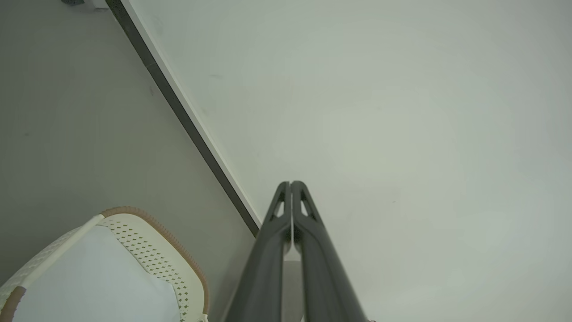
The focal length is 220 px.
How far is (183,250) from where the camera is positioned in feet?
1.43

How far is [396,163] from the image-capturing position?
0.72 m

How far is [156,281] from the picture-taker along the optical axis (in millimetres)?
464

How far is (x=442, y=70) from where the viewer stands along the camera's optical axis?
1.852 feet

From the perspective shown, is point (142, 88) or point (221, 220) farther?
point (221, 220)

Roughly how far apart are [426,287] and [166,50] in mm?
1438

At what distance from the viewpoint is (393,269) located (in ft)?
3.23

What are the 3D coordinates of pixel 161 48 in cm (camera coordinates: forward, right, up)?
(62.7, -37.2, 36.3)

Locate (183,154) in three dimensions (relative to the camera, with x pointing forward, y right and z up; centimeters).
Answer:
(71.3, -34.1, 5.3)

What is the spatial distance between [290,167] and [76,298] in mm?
612

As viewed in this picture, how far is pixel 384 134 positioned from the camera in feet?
2.21

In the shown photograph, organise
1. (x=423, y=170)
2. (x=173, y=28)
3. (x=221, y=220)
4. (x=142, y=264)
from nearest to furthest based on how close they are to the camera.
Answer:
(x=142, y=264), (x=173, y=28), (x=423, y=170), (x=221, y=220)

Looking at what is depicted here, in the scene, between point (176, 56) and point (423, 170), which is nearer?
point (176, 56)

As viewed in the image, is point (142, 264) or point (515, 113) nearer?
point (142, 264)

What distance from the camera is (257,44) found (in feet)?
1.94

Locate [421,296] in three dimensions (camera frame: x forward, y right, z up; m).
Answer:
(1.066, 0.676, -0.632)

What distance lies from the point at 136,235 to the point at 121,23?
1.988 ft

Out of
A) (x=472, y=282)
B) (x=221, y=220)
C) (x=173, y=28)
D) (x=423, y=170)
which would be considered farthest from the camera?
(x=472, y=282)

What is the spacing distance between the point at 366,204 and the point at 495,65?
548 millimetres

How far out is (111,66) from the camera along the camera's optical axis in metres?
0.55

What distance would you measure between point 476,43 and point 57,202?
98.4cm

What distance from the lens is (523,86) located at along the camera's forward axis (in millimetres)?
552

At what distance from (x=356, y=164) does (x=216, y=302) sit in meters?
0.64
